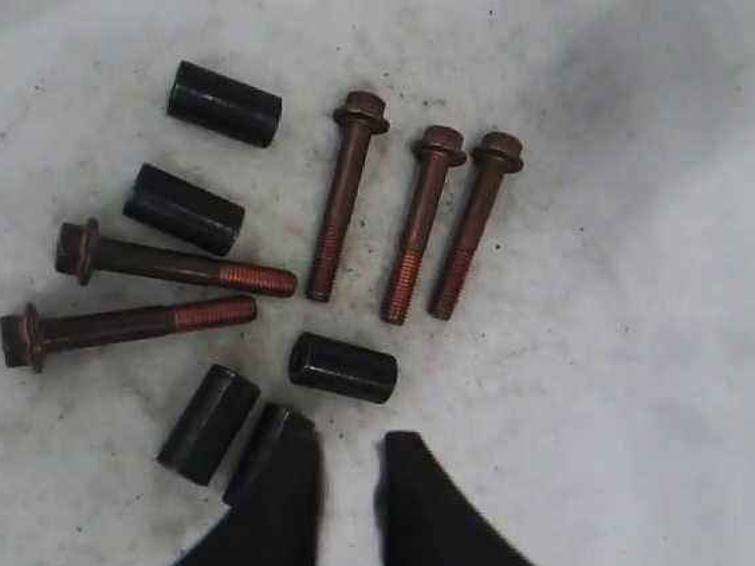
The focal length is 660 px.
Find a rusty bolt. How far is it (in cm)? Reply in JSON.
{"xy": [31, 335], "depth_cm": 18.3}
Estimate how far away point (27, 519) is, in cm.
19.3
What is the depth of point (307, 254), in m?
0.23
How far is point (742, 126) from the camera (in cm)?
31.3
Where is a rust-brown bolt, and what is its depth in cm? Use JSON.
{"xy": [358, 117], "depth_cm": 22.7}
